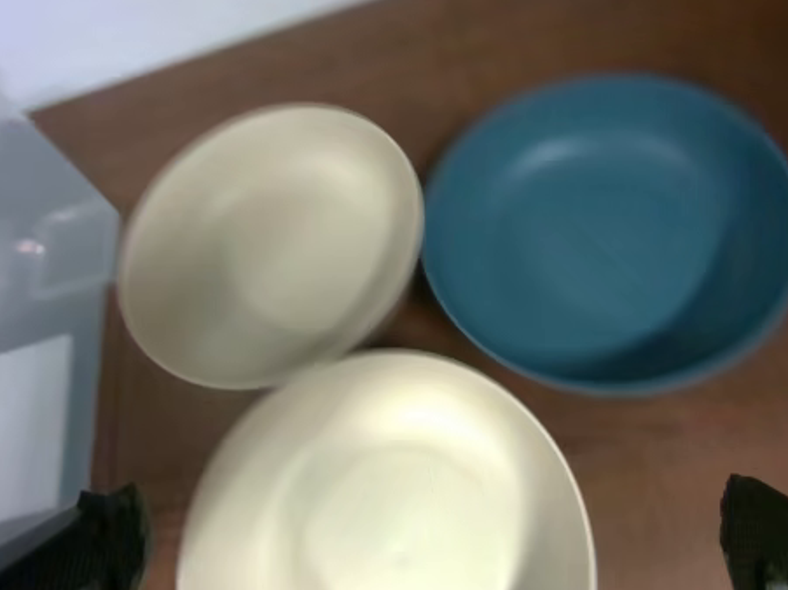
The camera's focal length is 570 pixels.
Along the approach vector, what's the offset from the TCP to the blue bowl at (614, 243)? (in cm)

26.2 cm

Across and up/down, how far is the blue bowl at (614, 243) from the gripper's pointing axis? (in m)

right: 0.117 m, then down: 0.039 m

